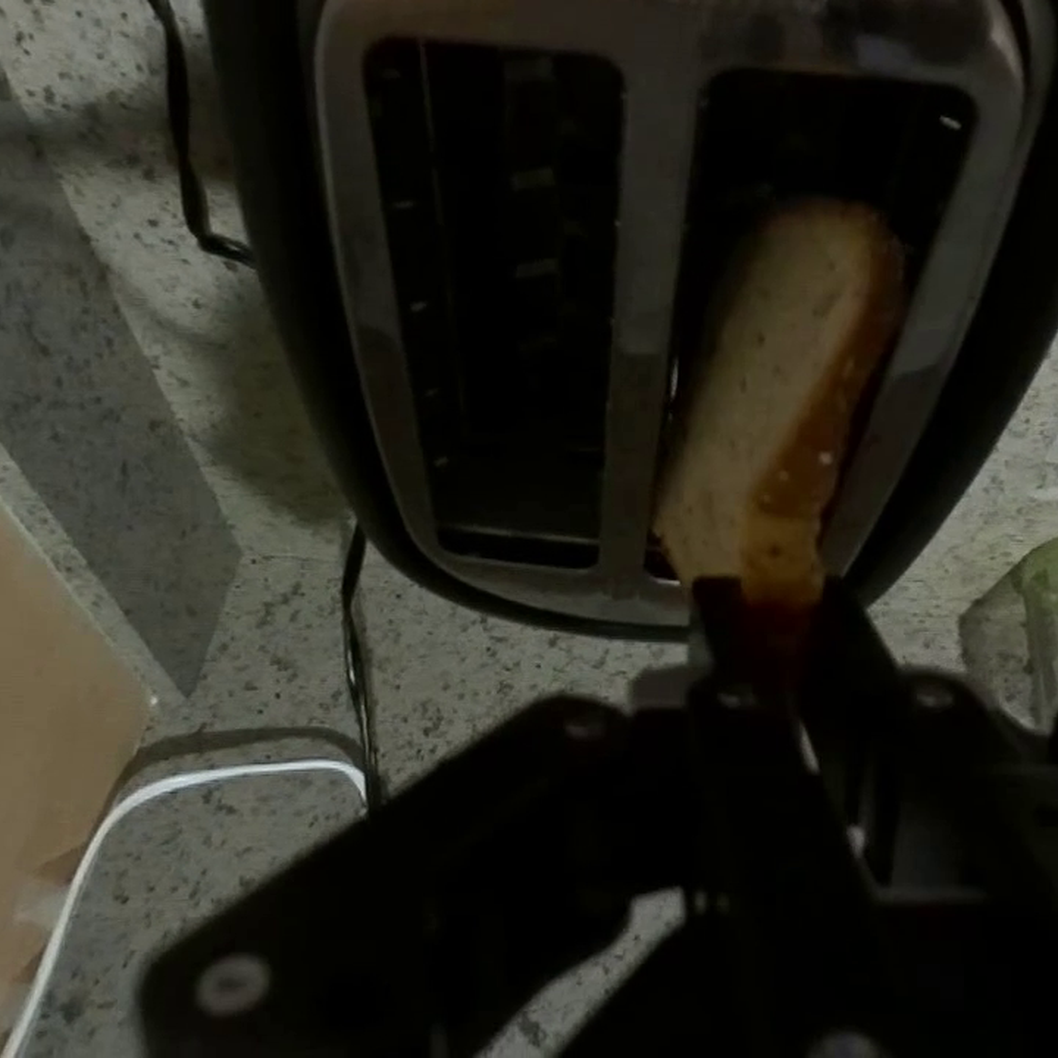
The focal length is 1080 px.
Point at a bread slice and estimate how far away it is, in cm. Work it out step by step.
Position in the image: (808, 306)
Endpoints: (729, 576), (841, 201)
Size in the image = √((841 - 729)² + (576 - 201)²) = 391 px
True size ≈ 5.7 cm
Depth = focal length × true size / size in the image = 1080 × 5.7 / 391 = 15.7 cm
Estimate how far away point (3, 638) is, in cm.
48.7
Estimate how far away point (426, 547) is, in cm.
28.3
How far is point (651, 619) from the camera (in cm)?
29.3
